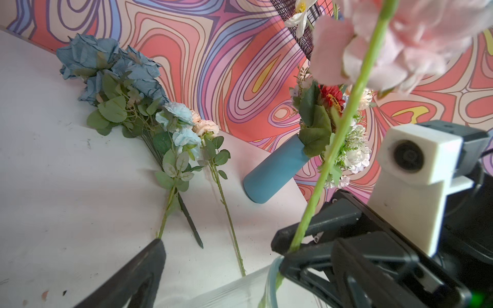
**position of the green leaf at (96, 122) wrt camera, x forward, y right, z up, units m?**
[0.288, -0.255, 0.045]

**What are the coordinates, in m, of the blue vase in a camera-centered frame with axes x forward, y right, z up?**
[0.475, 0.064, -0.061]

